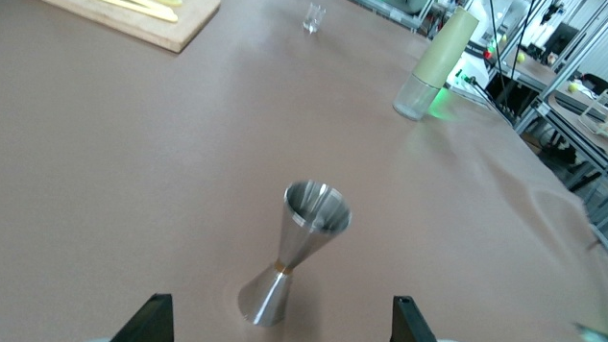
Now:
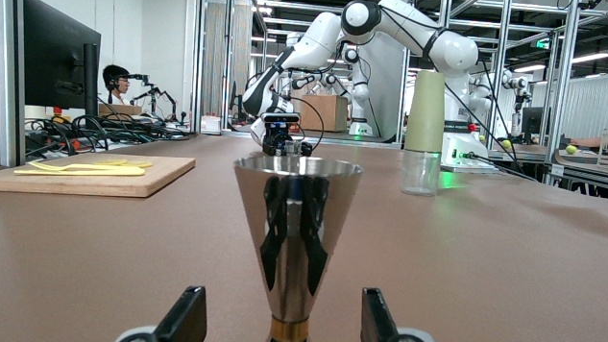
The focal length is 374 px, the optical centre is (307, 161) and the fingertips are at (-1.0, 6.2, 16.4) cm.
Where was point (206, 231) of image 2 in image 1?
[228, 115]
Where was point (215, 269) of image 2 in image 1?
[222, 174]
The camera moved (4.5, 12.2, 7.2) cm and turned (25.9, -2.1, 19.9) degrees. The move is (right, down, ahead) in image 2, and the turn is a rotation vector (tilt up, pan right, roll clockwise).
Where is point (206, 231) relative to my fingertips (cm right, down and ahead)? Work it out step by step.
Same point in image 1: (228, 115)
Lens distortion: small
With the camera's turn undone = (228, 115) rotated by (-25.9, 2.1, -19.9) degrees = (257, 315)
Disparity in y = 315 - 231 = 84 px
Pixels from centre = 315 - 161 = 154 px
Depth = (focal length * move down - pixels from centre * move ahead) / disparity = (374 * 12.2 - 154 * 7.2) / 84 = (4562.8 - 1108.8) / 84 = 3454 / 84 = 41.1 cm
Right of the camera = (x - centre x) * depth / focal length = (206 - 307) * 41.1 / 374 = -11.1 cm
Down from the camera = (y - centre y) * depth / focal length = (231 - 161) * 41.1 / 374 = 7.7 cm
From the fingertips = (right, down, depth) - fingertips = (-11.1, 7.7, 41.1) - (-1.0, 6.2, 16.4) = (-10.1, 1.5, 24.7) cm
If I closed now, would that point be between the fingertips? no
